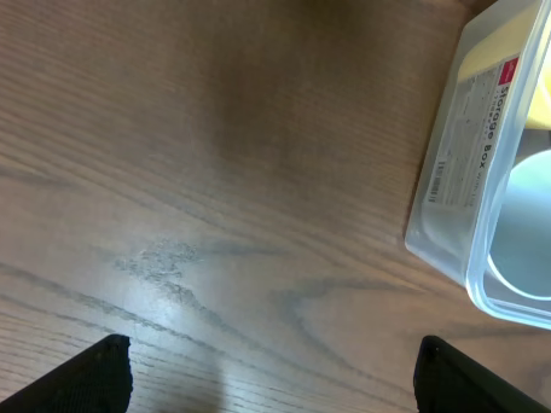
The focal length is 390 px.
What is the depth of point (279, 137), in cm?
26.0
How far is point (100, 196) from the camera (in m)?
0.252
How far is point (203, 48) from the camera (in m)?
0.248
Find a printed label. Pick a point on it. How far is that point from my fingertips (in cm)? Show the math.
Where the fingertips would meet: pixel (263, 357), depth ≈ 9.5 cm
Printed label: pixel (470, 139), depth ≈ 20.6 cm
Ahead = object depth - fingertip depth = 20.6 - 9.5 = 11.1 cm
Right of the fingertips ≈ 10.8 cm
Down from the fingertips ≈ -7.6 cm
Total distance = √(ahead² + right² + down²) = √(11.1² + 10.8² + (-7.6)²) = 17.3 cm
